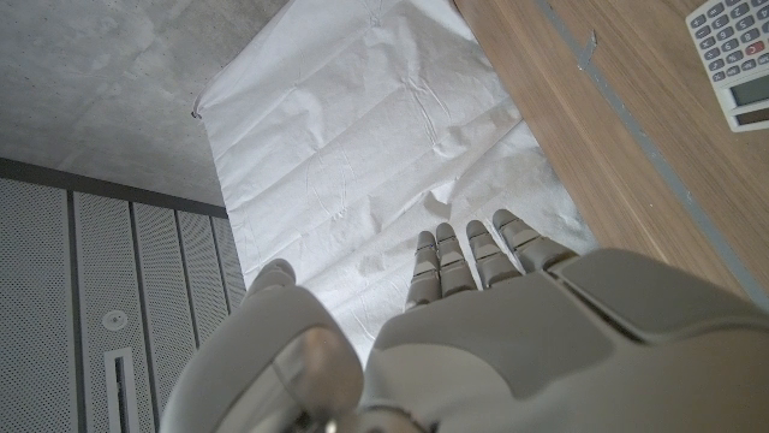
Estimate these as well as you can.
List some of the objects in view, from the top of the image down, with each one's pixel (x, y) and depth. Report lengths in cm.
white cloth: [345, 131], 76.1 cm
gray perforated metal cabinet: [203, 274], 142.7 cm
gray perforated metal cabinet: [234, 285], 155.7 cm
gray perforated metal cabinet: [170, 326], 119.8 cm
gray perforated metal cabinet: [117, 391], 97.7 cm

